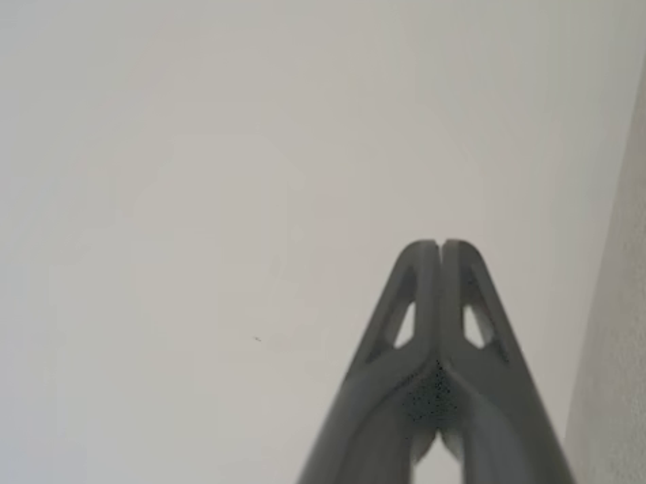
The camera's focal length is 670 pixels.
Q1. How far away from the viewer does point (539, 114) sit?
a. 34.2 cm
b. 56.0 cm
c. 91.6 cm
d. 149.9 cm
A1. b. 56.0 cm

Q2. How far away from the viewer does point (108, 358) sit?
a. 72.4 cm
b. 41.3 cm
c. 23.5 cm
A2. a. 72.4 cm

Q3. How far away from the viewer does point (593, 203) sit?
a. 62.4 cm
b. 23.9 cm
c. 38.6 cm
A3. a. 62.4 cm

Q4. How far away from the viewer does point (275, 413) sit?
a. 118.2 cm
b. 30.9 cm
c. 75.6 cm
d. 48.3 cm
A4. c. 75.6 cm

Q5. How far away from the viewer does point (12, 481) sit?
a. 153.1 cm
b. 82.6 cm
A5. b. 82.6 cm

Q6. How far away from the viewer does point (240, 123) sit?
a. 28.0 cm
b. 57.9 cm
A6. b. 57.9 cm

